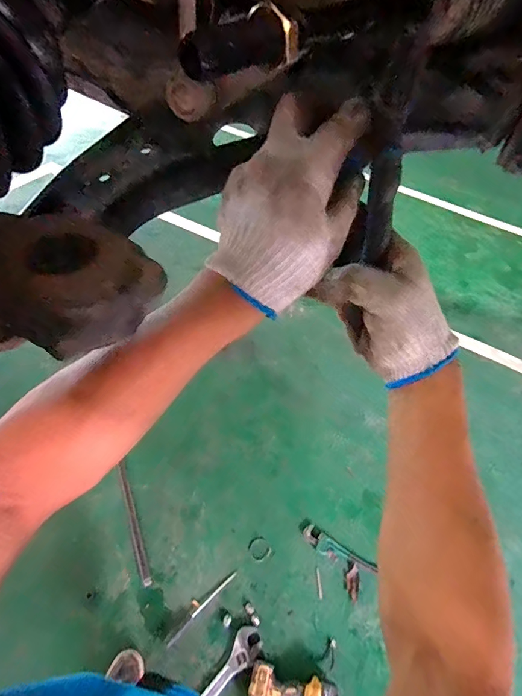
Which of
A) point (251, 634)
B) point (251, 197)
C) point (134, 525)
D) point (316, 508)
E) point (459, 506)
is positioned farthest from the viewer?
point (316, 508)

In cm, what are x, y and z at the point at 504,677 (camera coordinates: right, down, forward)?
(15.5, 20.9, 26.0)

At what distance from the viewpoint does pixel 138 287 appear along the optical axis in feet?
0.414

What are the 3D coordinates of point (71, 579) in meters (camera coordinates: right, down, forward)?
(-0.588, 0.717, 1.270)

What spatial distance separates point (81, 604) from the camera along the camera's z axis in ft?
4.073

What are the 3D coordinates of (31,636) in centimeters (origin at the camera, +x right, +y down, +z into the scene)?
(-64.8, 81.5, 115.7)

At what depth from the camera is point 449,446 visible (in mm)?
300

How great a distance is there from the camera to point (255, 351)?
6.757ft

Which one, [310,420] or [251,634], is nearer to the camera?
[251,634]

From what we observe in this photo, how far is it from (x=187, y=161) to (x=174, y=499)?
145.9 cm

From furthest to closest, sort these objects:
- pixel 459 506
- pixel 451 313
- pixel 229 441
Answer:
pixel 451 313, pixel 229 441, pixel 459 506

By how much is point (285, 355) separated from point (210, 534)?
2.947 feet

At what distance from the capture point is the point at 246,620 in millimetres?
1285

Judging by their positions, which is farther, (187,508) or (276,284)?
(187,508)

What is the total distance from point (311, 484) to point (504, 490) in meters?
0.881

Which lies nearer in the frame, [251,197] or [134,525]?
[251,197]

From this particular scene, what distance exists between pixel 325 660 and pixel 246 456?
721 millimetres

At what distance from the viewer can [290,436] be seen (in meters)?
1.796

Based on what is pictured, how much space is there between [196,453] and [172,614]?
0.558 m

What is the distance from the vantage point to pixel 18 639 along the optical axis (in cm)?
114.5

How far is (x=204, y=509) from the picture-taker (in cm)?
154.0

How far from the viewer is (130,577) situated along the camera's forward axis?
1313 millimetres

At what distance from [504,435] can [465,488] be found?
2.097 m
